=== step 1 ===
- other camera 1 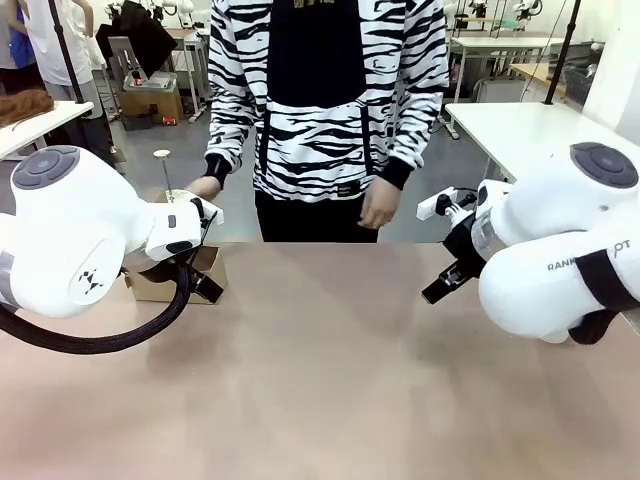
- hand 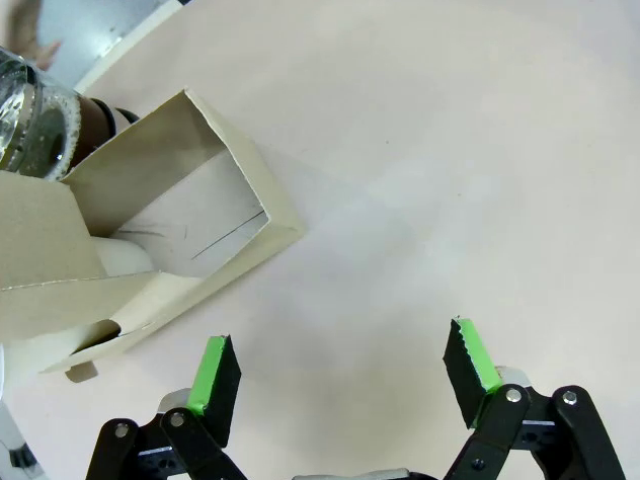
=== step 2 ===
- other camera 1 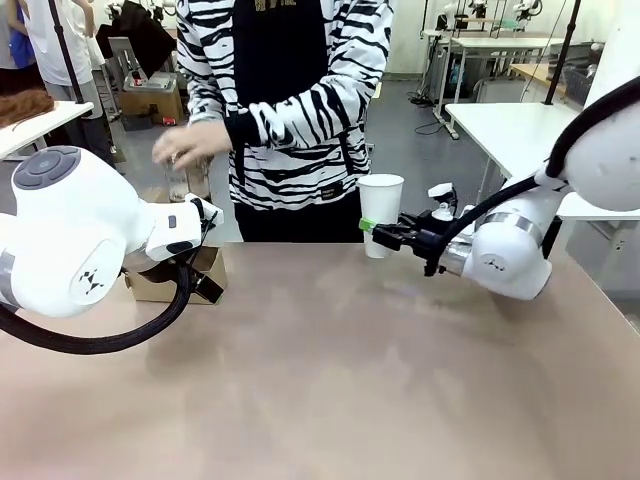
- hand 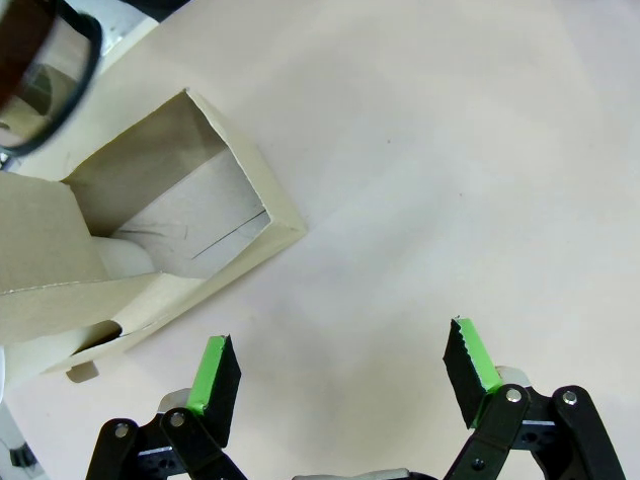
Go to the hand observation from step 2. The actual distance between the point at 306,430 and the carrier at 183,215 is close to 17.6 centimeters.
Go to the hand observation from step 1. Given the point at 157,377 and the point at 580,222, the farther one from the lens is the point at 157,377.
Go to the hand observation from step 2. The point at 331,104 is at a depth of 24.5 centimeters.
